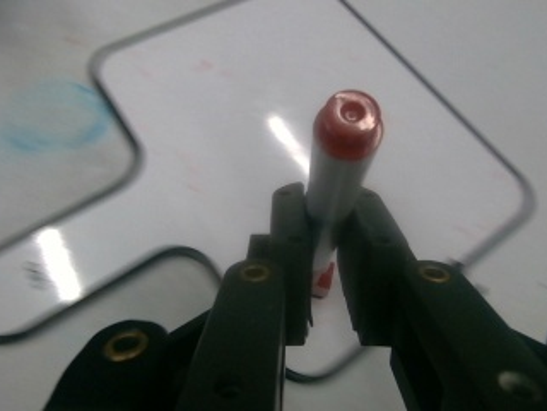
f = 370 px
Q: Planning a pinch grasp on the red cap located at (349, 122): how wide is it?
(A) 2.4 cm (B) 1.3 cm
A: (B)
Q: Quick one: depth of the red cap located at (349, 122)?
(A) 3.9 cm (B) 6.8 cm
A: (B)
